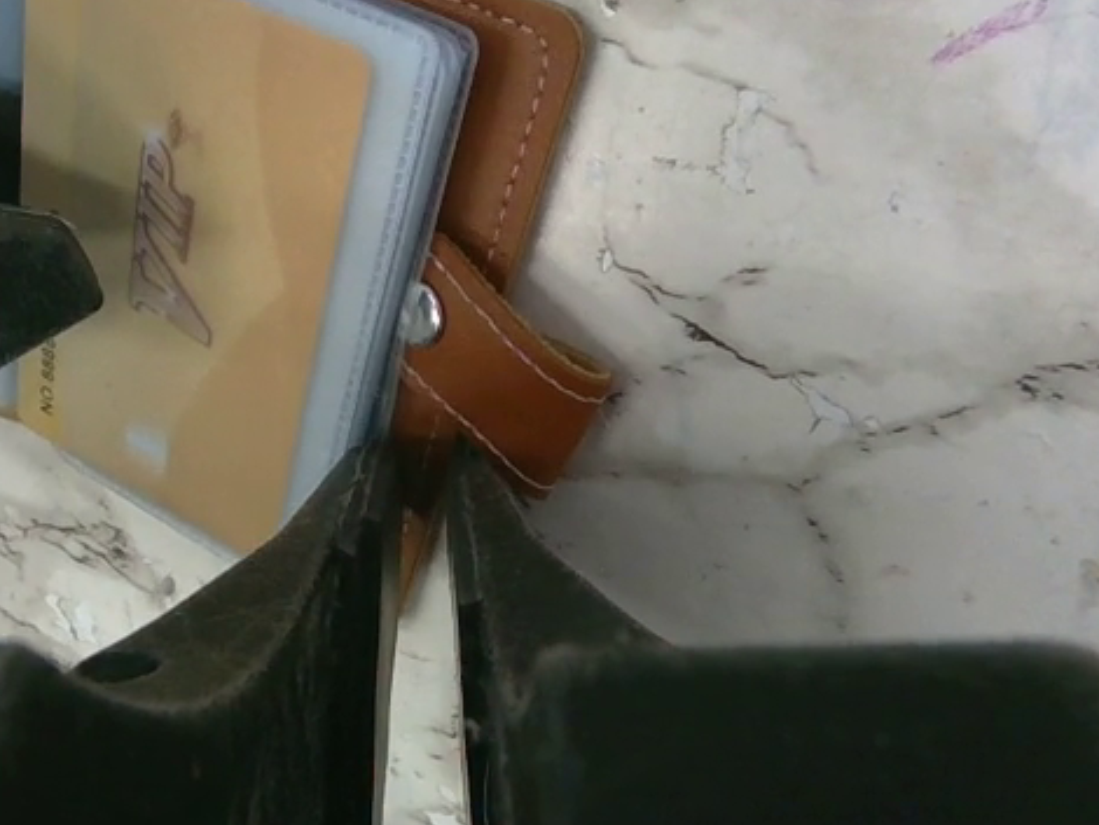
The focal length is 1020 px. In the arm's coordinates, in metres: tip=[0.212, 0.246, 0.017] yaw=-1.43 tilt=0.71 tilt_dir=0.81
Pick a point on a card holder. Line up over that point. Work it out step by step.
Card holder: at (475, 393)
Spot straight below the gripper: (439, 454)
Gap right in the image ≈ 0.010 m
Gap up in the image ≈ 0.014 m
Image right, in the arm's axes = (cos(yaw), sin(yaw)) = (cos(-1.43), sin(-1.43)) = (0.140, -0.990)
Image up, in the arm's axes = (-sin(yaw), cos(yaw)) = (0.990, 0.140)
Move = gap right × image right + gap up × image up = 0.010 × (0.140, -0.990) + 0.014 × (0.990, 0.140) = (0.015, -0.008) m
Goal = tip + move = (0.212, 0.246) + (0.015, -0.008) = (0.227, 0.238) m
Distance to move = √(0.015² + (-0.008)²) = 0.017 m
Lined up to begin with (within 0.02 m)? 0.017 < 0.02, so yes
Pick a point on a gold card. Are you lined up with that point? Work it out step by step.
Gold card: at (192, 99)
Spot straight below the gripper: (439, 454)
Gap right in the image ≈ -0.026 m
Gap up in the image ≈ 0.053 m
Image right, in the arm's axes = (cos(yaw), sin(yaw)) = (cos(-1.43), sin(-1.43)) = (0.140, -0.990)
Image up, in the arm's axes = (-sin(yaw), cos(yaw)) = (0.990, 0.140)
Move = gap right × image right + gap up × image up = -0.026 × (0.140, -0.990) + 0.053 × (0.990, 0.140) = (0.049, 0.033) m
Goal = tip + move = (0.212, 0.246) + (0.049, 0.033) = (0.261, 0.279) m
Distance to move = √(0.049² + 0.033²) = 0.059 m
Lined up (within 0.02 m)? 0.059 ≥ 0.02, so no
